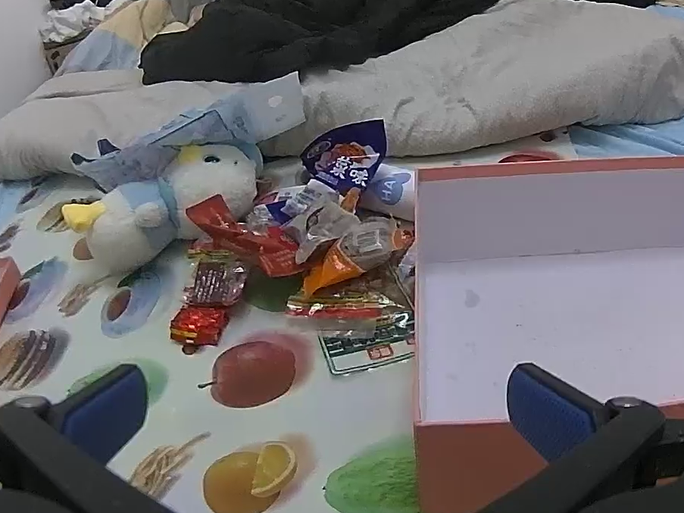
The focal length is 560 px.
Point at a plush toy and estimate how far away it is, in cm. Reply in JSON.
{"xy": [131, 222], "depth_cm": 62.0}
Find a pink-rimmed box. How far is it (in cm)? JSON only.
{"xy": [653, 280], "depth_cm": 51.9}
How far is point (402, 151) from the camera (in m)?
0.773
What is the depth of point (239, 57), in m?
0.928
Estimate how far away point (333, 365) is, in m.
0.508
